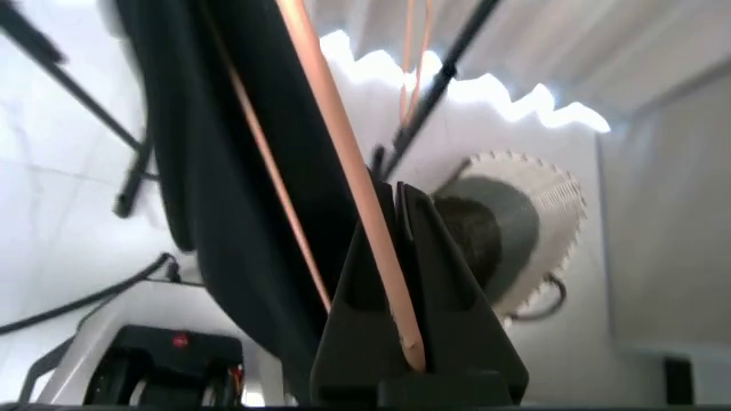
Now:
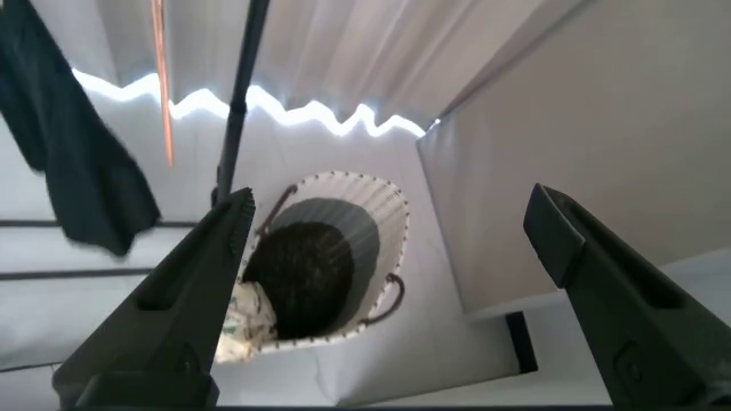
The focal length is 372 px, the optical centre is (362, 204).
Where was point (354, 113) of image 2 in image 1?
[529, 93]
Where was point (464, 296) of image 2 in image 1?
[615, 319]
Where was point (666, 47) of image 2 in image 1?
out of view
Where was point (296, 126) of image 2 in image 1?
[464, 98]
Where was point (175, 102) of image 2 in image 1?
[356, 58]
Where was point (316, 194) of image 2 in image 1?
[484, 172]
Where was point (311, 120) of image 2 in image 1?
[481, 94]
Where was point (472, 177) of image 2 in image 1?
[664, 187]
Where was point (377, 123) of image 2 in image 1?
[555, 108]
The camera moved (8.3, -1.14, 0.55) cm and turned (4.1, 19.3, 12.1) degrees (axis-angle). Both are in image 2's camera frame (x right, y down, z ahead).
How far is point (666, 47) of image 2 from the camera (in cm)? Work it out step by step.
Match in image 1: out of view, so can't triangulate
Estimated depth ~ 88.3 cm
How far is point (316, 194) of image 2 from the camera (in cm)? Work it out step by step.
Match in image 1: (484, 172)
Lens distortion: small
With the camera's turn undone = (484, 172) rotated by (-4.1, -19.3, -12.1) degrees = (349, 189)
Shift in x = 349 - 316 = 33 px
Pixels from centre = 349 - 362 = -13 px
Depth = (focal length * move right - pixels from centre * move ahead) / shift = (372 * 8.3 - (-13) * 0.55) / 33 = (3087.6 - (-7.15)) / 33 = 3094.75 / 33 = 93.8 cm
